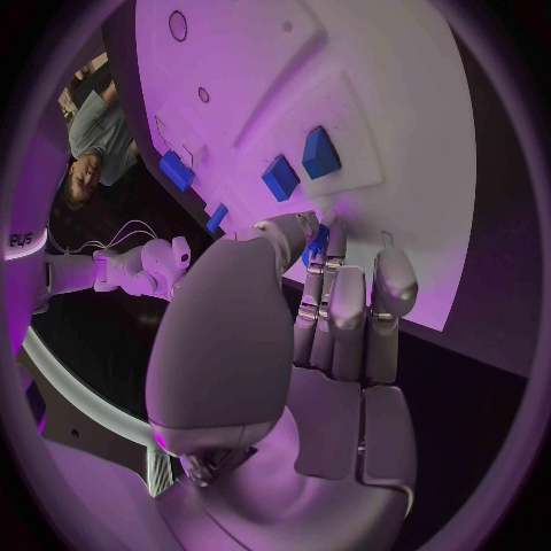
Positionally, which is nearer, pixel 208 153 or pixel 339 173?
pixel 339 173

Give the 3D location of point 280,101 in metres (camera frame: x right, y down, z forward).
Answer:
(0.002, -0.084, 0.071)

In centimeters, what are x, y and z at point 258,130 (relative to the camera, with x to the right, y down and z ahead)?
(-1.4, -8.8, 9.8)

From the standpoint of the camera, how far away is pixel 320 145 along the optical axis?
0.069 meters

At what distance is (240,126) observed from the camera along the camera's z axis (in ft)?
0.313

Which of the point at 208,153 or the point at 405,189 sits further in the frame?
the point at 208,153

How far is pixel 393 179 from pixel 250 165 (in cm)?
11.7

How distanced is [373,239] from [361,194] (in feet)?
0.122

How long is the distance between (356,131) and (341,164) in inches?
0.79

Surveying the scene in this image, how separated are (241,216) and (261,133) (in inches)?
5.26

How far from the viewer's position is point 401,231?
9.0cm

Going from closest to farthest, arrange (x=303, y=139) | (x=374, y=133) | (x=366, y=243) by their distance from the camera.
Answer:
(x=374, y=133)
(x=303, y=139)
(x=366, y=243)

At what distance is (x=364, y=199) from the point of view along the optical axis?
94 millimetres

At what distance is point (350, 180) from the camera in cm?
8.3

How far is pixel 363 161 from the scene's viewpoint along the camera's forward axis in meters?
0.069

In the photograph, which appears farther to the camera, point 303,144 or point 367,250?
point 367,250

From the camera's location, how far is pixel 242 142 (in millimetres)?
118

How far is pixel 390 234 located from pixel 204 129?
0.627ft

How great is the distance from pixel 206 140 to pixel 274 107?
0.357 feet

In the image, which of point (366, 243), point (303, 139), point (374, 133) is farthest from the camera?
point (366, 243)

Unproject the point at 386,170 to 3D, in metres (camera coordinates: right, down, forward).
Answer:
(0.061, -0.048, 0.068)

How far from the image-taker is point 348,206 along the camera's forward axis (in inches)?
4.27

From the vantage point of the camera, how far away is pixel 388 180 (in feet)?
0.235
